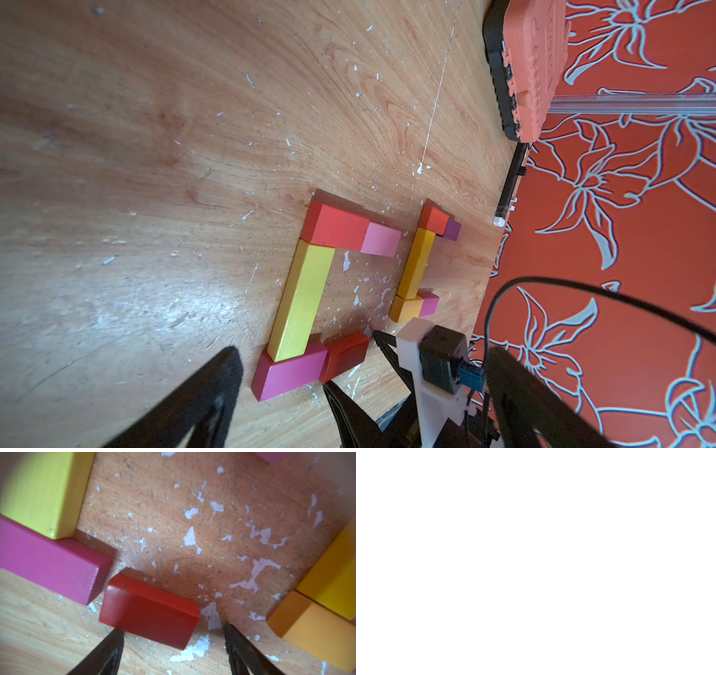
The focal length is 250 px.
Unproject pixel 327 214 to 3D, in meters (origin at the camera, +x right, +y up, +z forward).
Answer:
(-0.027, 0.002, 0.194)

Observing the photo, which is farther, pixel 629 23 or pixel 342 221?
pixel 629 23

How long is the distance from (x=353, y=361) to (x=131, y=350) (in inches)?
7.83

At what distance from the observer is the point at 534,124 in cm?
43.7

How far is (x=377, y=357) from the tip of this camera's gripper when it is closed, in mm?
273

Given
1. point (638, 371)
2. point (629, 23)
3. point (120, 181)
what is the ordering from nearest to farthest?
point (120, 181) → point (629, 23) → point (638, 371)

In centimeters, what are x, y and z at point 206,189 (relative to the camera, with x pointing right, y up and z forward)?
(-8.8, 1.5, 14.1)

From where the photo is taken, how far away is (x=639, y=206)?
2.003 ft

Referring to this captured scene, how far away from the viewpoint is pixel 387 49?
8.55 inches

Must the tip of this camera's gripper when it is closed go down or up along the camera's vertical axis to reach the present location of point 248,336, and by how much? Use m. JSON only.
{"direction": "down", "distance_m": 0.032}

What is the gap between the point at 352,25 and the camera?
0.19m

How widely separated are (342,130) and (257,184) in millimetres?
81

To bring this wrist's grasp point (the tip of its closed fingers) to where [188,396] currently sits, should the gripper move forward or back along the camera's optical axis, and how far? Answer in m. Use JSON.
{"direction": "back", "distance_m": 0.025}

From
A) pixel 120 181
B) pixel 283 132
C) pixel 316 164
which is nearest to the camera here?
pixel 120 181

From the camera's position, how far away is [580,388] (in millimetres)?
629

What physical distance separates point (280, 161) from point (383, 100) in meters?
0.12

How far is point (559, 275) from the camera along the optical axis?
68.7 centimetres

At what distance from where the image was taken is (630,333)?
590 mm

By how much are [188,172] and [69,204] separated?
4.5cm

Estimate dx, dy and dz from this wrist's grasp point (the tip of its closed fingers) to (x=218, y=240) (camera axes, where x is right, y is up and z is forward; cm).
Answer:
(-8.7, 3.7, 5.7)

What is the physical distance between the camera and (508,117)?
0.45 metres

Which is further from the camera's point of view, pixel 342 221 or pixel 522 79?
pixel 522 79

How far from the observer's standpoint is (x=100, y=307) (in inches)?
4.73

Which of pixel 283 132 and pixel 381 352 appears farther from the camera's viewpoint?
pixel 381 352

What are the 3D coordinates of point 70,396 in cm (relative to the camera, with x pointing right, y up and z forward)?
(-14.0, -8.0, 12.0)

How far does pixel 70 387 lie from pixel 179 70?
151mm

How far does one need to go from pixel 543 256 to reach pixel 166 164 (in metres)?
0.86
